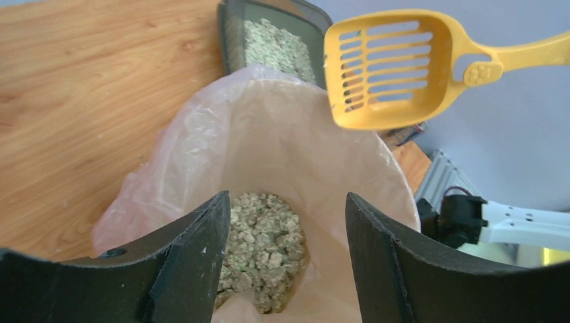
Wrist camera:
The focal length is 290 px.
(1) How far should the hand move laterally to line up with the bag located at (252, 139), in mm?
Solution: left by 43
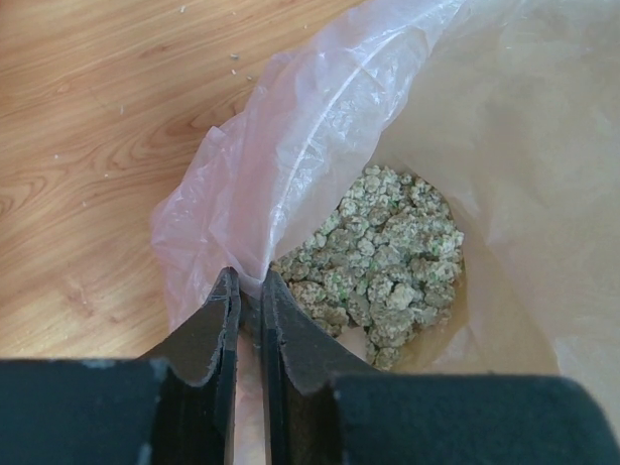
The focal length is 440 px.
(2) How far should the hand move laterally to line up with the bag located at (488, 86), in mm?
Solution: right by 124
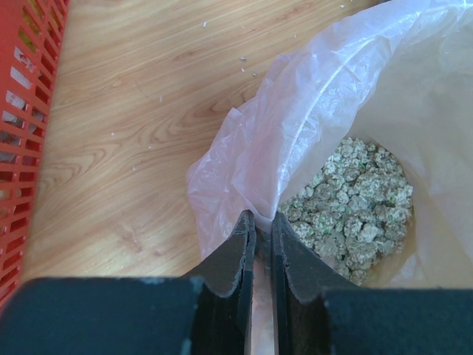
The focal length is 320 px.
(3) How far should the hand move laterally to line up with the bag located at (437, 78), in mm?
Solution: right by 122
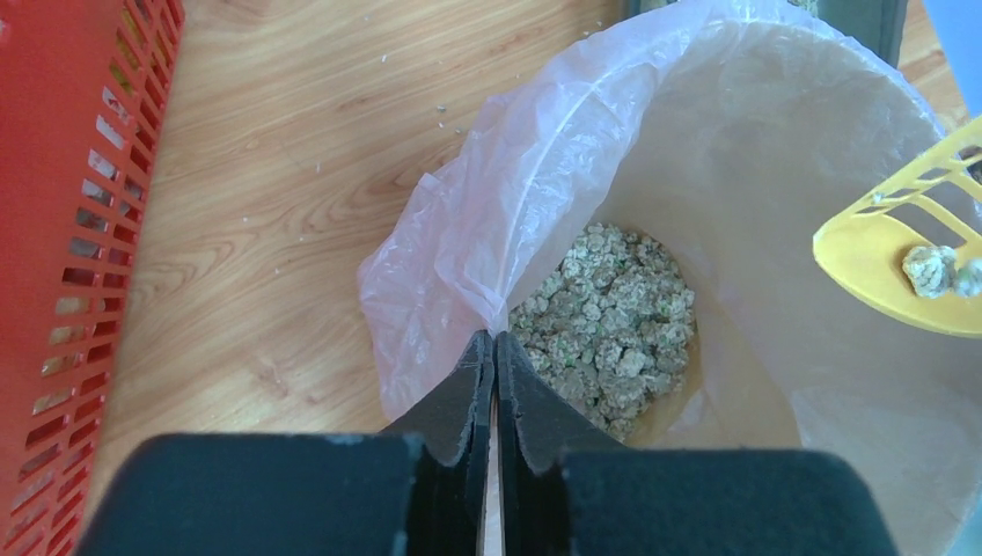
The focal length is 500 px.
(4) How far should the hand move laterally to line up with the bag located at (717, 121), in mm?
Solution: right by 110
